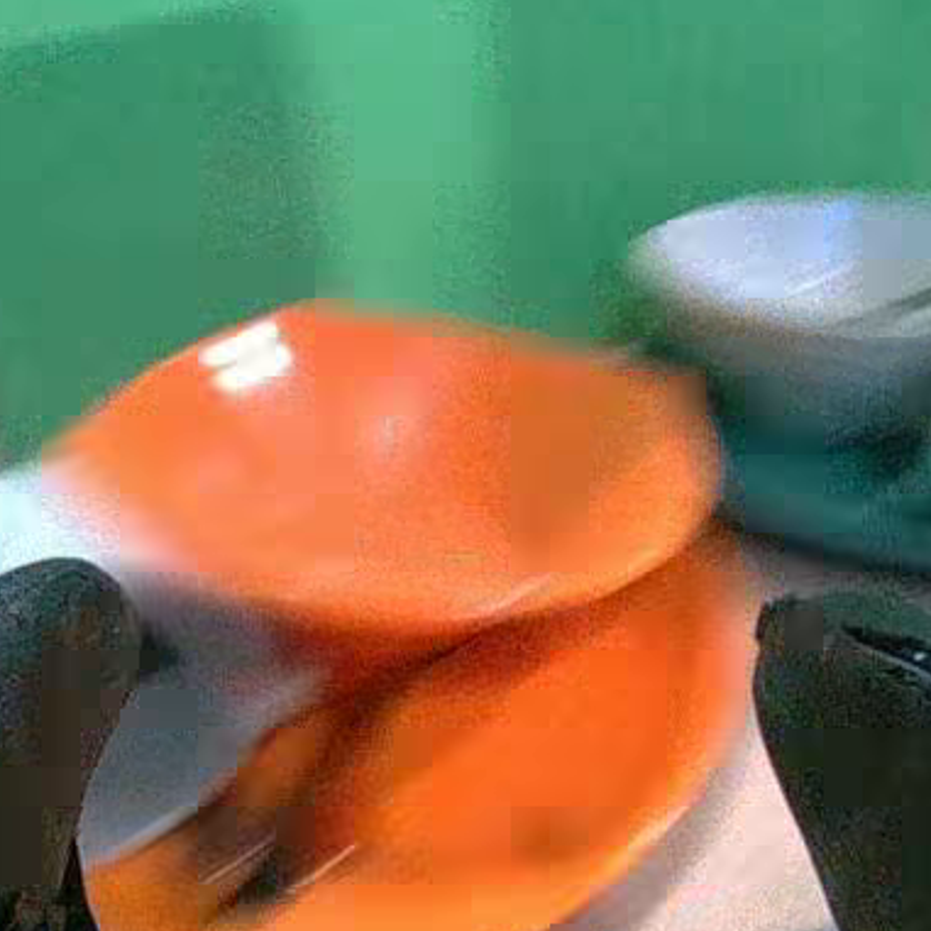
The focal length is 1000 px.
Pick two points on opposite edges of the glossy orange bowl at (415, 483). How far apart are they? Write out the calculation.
Actual size ≈ 17.1 cm
Edges: (67, 436), (699, 523)
Size in pixels = √((699 - 67)² + (523 - 436)²) = 638 px
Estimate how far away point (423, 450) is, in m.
0.353
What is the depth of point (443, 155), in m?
0.413
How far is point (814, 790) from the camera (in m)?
0.088
